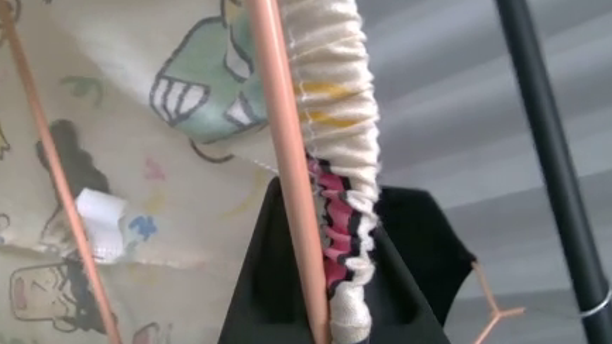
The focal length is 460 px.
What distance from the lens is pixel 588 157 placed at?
2.956ft

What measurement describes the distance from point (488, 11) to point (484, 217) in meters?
0.45

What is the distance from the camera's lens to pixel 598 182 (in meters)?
0.89

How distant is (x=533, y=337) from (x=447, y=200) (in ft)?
1.04

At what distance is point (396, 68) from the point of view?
1.14 meters

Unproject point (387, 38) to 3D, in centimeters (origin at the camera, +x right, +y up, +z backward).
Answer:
(19.7, 32.8, -116.5)

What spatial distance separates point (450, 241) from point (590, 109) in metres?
0.56

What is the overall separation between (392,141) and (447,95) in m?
0.16

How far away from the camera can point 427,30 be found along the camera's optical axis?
3.647 ft

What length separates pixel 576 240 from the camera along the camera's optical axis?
1.391 feet

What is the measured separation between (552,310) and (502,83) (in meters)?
0.47

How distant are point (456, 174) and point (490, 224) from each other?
0.426 feet

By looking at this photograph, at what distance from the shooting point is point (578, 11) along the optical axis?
3.126 feet

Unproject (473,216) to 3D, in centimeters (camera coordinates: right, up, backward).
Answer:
(35.5, -9.6, -100.3)

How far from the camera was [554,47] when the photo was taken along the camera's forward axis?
0.96 m

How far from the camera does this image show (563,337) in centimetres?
89.1

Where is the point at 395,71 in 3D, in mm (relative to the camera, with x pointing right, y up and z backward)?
(214, 243, -1143)

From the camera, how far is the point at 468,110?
103.4cm
